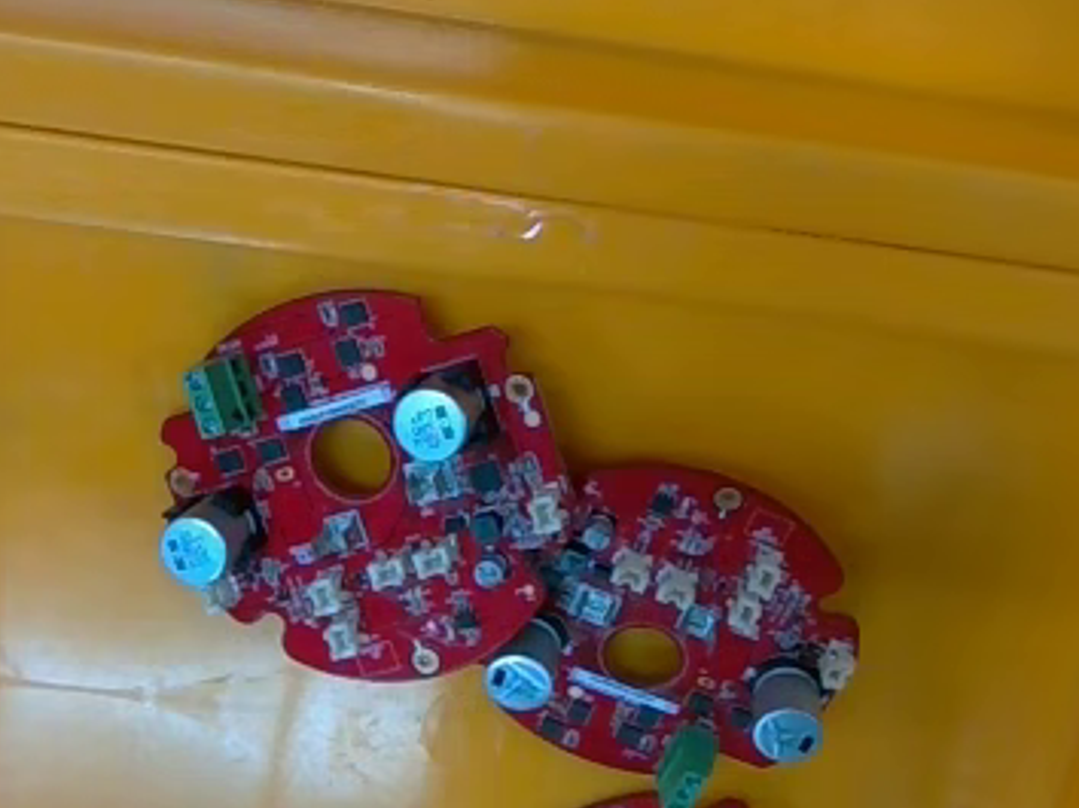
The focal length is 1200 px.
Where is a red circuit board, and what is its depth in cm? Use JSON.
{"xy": [403, 577], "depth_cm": 27.2}
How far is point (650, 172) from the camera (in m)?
0.194
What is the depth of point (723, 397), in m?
0.274
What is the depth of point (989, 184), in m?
0.196
